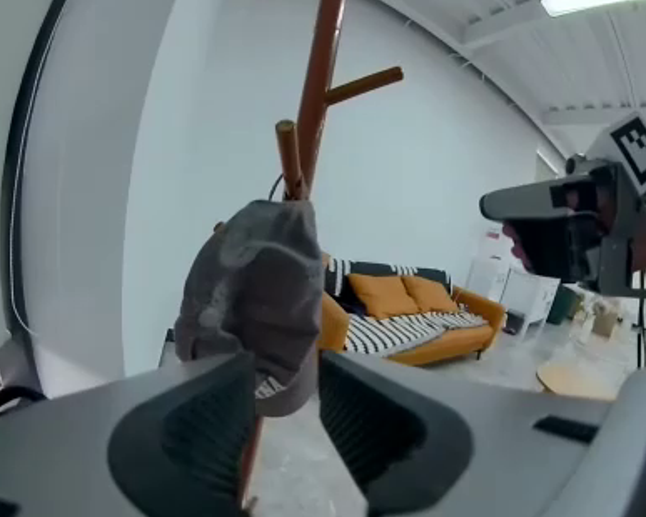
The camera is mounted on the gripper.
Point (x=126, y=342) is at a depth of 1.6 feet.
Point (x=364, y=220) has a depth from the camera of 5.8 feet.
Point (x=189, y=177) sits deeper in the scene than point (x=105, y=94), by 3.0 feet.
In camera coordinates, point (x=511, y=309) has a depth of 9.5 feet.
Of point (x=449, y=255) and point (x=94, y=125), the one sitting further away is point (x=449, y=255).
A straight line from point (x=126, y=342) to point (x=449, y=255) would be 8.1 feet long.
